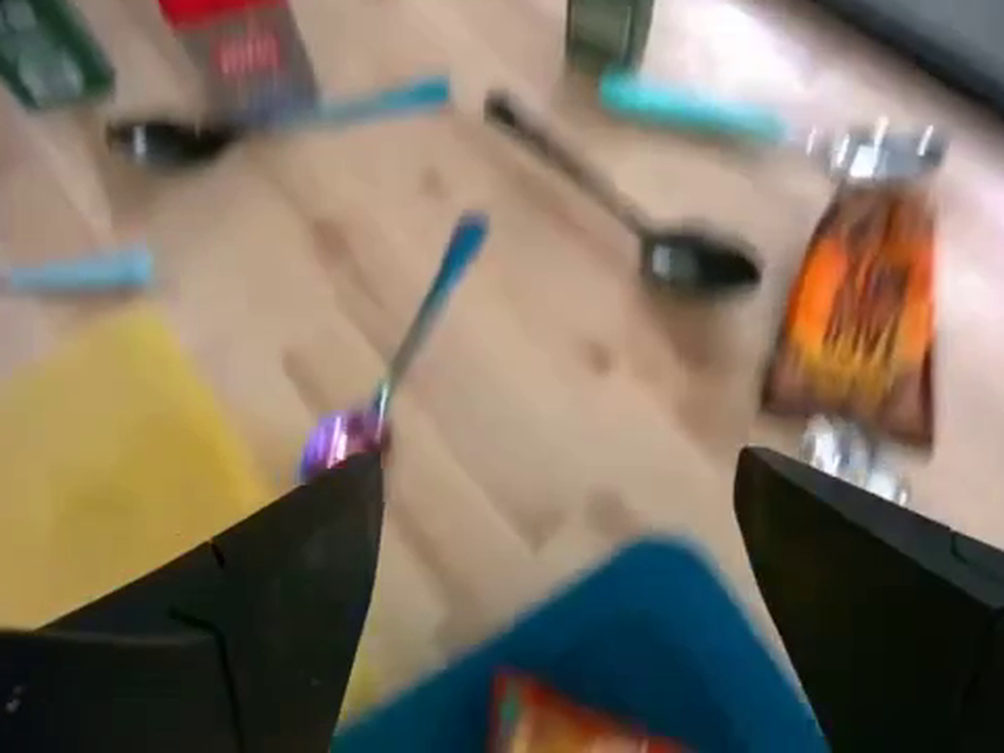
1. how wide the orange-brown packet at <852, 362> is?
(1) 29.3 cm
(2) 17.9 cm
(3) 6.7 cm
(4) 10.9 cm
3
2. Actual length of the orange-brown packet at <852, 362>, please.
(1) 20.8 cm
(2) 37.2 cm
(3) 6.5 cm
(4) 11.6 cm
4
3. Of the two, the black spoon at <693, 262> and the blue bin at <643, 641>, which is closest to the camera?
(1) the black spoon
(2) the blue bin
2
4. Need depth of the orange-brown packet at <852, 362> from the camera.
(1) 31.7 cm
(2) 50.7 cm
1
